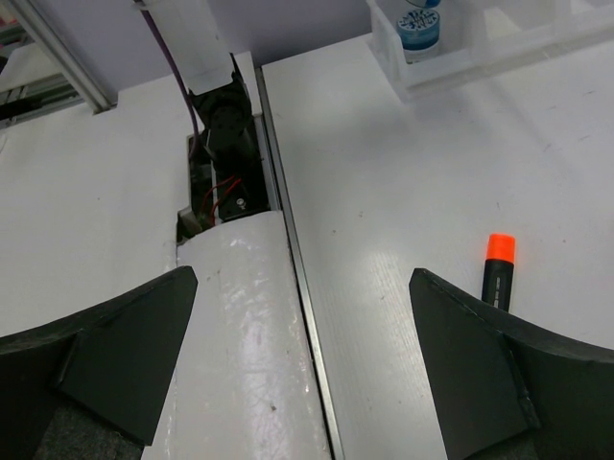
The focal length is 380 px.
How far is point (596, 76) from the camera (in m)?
0.520
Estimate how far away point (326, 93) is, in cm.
61.6
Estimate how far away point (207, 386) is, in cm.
38.4
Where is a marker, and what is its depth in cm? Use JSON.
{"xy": [502, 244], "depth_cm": 39.1}
